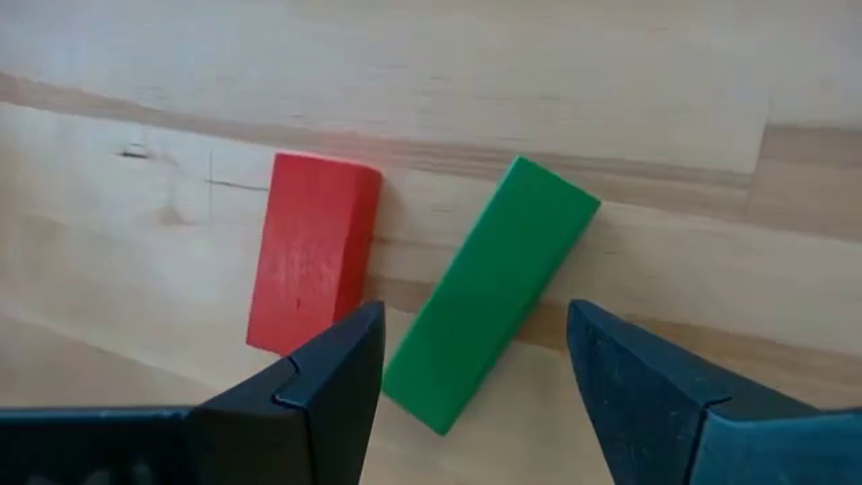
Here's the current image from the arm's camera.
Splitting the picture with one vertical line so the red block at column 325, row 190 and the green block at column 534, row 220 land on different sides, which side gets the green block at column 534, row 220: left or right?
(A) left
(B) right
(B)
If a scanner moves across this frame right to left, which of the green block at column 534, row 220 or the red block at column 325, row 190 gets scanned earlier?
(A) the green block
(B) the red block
(A)
